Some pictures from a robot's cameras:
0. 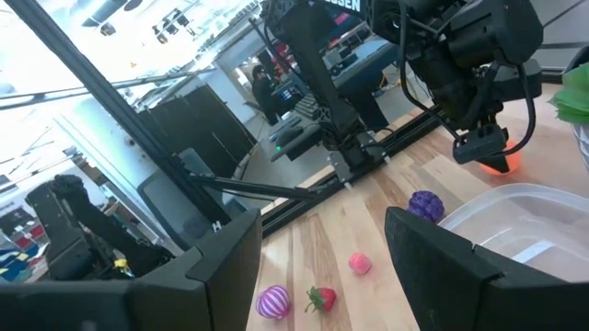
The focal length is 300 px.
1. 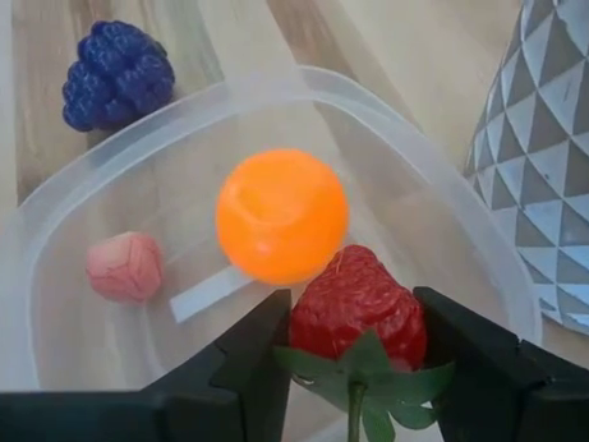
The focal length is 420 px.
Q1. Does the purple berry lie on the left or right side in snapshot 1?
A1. left

